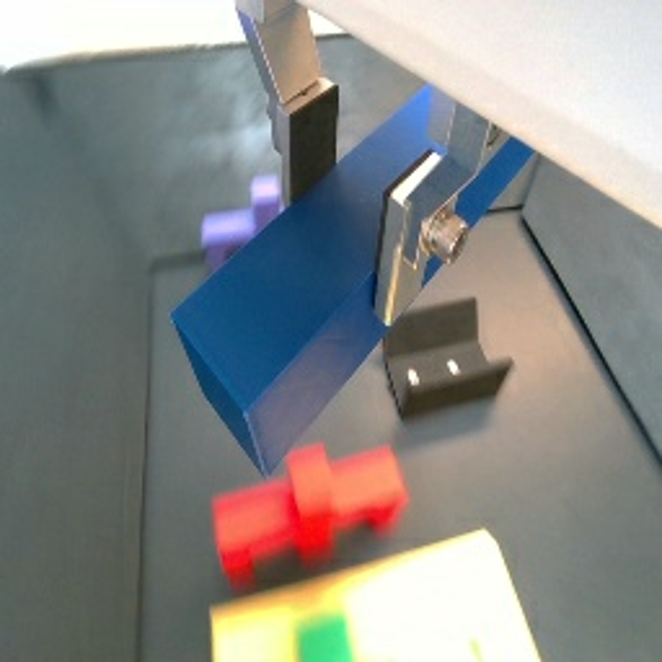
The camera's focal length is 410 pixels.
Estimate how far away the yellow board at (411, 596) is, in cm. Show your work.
Real size ≈ 21.8 cm
Edges: (254, 596), (515, 596)
Size in pixels = 515 − 254 = 261 px
Distance from the camera = focal length × real size / size in pixels = 410 × 21.8 / 261 = 34.2 cm
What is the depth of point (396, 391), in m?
0.46
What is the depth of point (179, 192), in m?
0.54
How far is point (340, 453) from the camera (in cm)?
42.6
